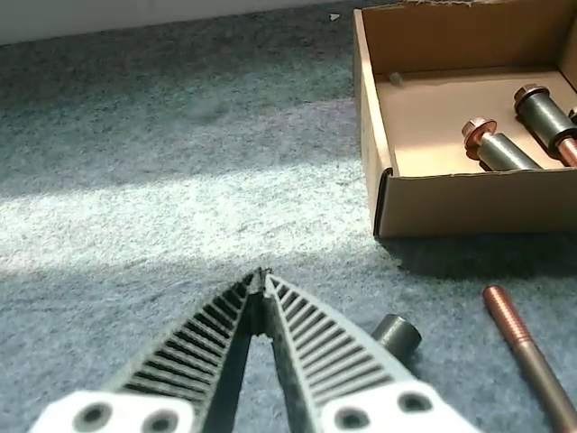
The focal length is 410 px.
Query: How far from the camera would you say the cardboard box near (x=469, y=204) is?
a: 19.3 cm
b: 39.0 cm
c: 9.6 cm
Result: a
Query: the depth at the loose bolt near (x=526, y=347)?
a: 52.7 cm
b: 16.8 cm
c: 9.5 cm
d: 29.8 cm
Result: b
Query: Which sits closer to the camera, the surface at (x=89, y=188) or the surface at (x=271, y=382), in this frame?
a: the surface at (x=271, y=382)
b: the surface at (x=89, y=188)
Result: a
